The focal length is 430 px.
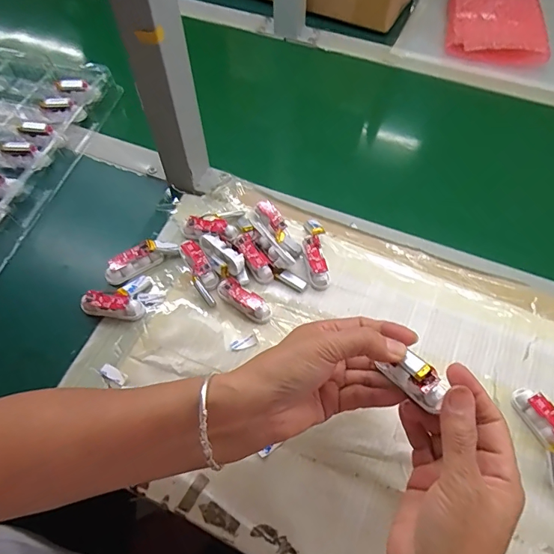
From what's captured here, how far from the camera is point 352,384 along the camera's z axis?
326mm

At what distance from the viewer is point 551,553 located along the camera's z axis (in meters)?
0.322

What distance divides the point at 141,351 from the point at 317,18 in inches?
23.77

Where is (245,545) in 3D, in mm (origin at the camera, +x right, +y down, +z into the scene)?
(-24, 205, 324)

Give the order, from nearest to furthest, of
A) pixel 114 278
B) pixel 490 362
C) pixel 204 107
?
pixel 490 362, pixel 114 278, pixel 204 107

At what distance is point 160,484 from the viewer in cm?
34.6

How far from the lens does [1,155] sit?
1.669 ft

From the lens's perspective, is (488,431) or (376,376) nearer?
(488,431)

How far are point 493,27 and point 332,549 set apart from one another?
72.0 cm

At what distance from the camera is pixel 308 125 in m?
0.875

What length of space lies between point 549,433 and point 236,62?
0.712 m

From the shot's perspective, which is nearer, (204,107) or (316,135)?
(204,107)

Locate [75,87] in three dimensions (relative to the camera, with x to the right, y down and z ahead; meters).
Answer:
(-0.273, -0.256, 0.575)

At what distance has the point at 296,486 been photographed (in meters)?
0.342

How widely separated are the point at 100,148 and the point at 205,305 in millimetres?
274

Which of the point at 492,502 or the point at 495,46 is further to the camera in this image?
the point at 495,46

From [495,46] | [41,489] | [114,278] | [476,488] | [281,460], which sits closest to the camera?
[476,488]

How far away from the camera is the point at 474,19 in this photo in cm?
64.7

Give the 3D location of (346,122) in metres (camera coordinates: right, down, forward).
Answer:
(0.141, -0.316, 0.868)

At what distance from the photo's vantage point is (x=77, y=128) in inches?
22.15

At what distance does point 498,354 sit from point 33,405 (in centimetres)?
39.4

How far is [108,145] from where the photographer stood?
21.48 inches

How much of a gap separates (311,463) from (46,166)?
0.462 metres
